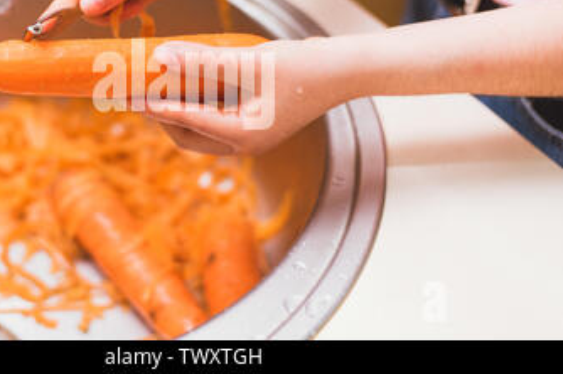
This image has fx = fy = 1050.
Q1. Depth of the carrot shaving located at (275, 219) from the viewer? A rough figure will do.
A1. That's 0.80 m.

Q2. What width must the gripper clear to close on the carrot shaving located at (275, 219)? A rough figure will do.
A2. roughly 0.01 m

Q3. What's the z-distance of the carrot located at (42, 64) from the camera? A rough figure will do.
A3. Looks like 0.67 m.

